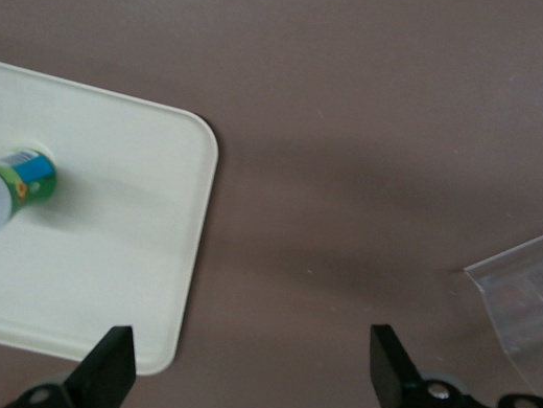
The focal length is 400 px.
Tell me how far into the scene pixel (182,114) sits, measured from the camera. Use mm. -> Around 339 mm.
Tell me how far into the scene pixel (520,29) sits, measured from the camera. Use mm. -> Around 311 mm.
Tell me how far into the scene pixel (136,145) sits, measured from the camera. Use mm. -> Around 349 mm.
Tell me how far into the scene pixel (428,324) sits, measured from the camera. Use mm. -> Around 396 mm.
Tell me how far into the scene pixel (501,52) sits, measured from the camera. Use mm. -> Around 317 mm.
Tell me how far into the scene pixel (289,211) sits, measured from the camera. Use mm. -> Around 364 mm.
